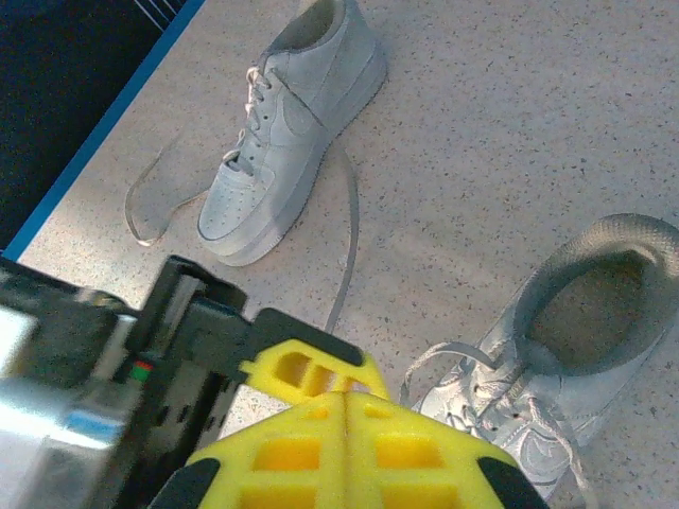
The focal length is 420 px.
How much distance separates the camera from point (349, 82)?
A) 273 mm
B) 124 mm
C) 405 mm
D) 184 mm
C)
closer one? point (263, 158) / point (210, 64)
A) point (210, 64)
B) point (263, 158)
B)
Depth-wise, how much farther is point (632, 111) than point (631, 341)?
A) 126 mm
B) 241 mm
A)
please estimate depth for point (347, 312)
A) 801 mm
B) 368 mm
B)
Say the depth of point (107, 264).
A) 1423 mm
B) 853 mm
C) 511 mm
C)
